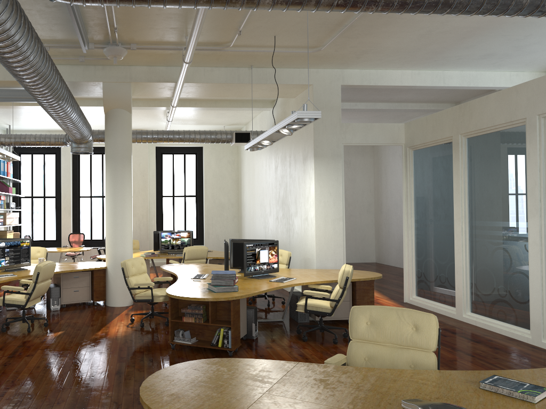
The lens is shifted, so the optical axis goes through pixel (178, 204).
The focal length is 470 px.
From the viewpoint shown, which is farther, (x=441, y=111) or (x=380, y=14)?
(x=441, y=111)

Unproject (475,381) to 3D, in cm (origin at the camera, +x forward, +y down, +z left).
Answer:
(277, 104, -174)

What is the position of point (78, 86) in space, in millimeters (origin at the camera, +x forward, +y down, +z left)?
(8888, -2220, 1878)

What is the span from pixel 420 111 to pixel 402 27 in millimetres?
5864

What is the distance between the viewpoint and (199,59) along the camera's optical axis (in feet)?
27.3

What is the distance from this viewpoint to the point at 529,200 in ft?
20.1

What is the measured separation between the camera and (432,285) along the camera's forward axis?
831 cm

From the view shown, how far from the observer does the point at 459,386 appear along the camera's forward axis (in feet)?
8.79

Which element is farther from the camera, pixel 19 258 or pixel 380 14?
pixel 19 258

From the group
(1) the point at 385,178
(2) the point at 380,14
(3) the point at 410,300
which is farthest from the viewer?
(1) the point at 385,178

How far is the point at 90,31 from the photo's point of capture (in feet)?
22.9

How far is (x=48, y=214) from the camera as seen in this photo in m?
21.2

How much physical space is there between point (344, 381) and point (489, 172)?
5.68 metres

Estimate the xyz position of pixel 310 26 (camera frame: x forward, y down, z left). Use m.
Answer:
(6.89, -2.59, -1.92)

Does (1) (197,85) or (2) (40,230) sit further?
(2) (40,230)

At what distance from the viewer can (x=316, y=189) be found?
29.1ft

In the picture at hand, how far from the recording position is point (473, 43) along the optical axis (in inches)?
300

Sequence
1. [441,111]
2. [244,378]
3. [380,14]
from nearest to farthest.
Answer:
[244,378] < [380,14] < [441,111]

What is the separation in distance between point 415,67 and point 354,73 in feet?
3.66

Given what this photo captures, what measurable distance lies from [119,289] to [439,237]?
5.71 metres

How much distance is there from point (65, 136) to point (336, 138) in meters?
6.32

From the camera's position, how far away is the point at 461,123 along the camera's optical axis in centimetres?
741

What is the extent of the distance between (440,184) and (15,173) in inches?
481
